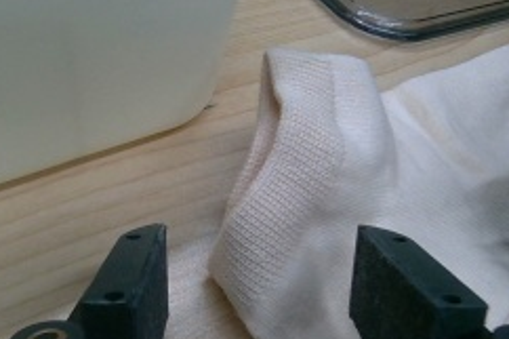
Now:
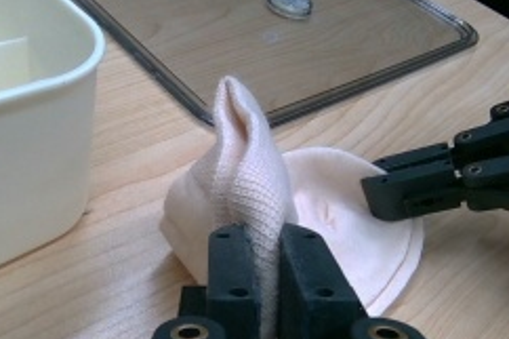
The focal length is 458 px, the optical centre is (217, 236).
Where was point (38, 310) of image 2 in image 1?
[150, 207]
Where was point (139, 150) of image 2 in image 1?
[272, 46]
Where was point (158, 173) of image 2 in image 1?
hidden
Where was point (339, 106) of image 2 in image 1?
out of view
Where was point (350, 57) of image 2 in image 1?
out of view
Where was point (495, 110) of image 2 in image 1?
out of view
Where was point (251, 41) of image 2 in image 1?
out of view
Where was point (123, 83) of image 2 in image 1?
out of view
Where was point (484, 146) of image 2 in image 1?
out of view
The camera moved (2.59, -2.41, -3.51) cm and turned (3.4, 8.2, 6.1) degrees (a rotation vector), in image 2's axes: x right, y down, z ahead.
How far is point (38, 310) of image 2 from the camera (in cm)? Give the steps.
Match in image 1: (150, 207)
Lens distortion: small
With the camera's turn undone = (150, 207) rotated by (-3.4, -8.2, -6.1) degrees = (80, 245)
Disparity in y = 245 - 310 = -65 px
Pixels from centre = 245 - 236 = 9 px
Depth = (focal length · move down - pixels from centre · move ahead) / disparity = (458 · (-2.41) - 9 · (-3.51)) / (-65) = (-1103.78 - (-31.59)) / (-65) = -1072.19 / (-65) = 16.5 cm
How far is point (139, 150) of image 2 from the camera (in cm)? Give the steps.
Match in image 1: (272, 46)
Lens distortion: small
With the camera's turn undone = (272, 46) rotated by (-3.4, -8.2, -6.1) degrees = (187, 77)
Disparity in y = 77 - 150 = -73 px
Pixels from centre = 77 - 236 = -159 px
Depth = (focal length · move down - pixels from centre · move ahead) / disparity = (458 · (-2.41) - (-159) · (-3.51)) / (-73) = (-1103.78 - 558.09) / (-73) = -1661.87 / (-73) = 22.8 cm
